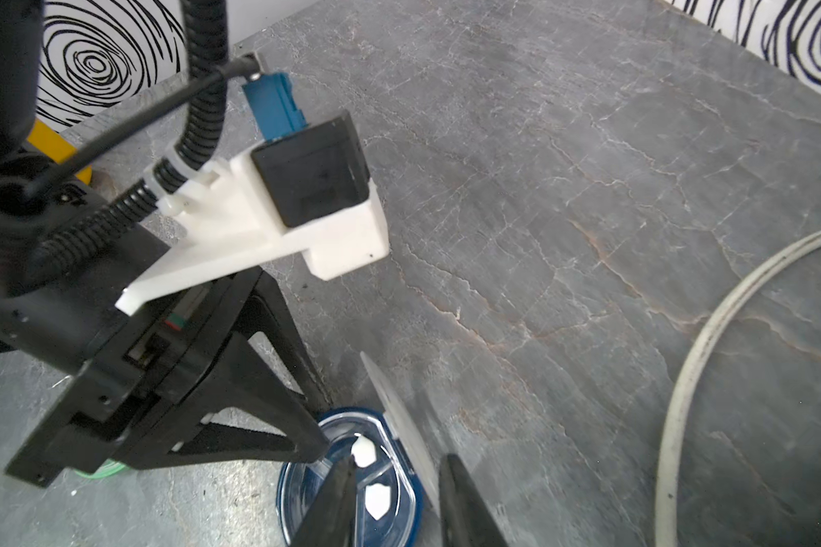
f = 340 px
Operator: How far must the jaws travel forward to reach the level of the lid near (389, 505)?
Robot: Still 38 millimeters.
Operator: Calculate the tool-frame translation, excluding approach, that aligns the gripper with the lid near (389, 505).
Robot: The gripper should go 4 millimeters left and 77 millimeters down.
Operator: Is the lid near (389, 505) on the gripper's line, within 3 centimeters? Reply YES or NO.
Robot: NO
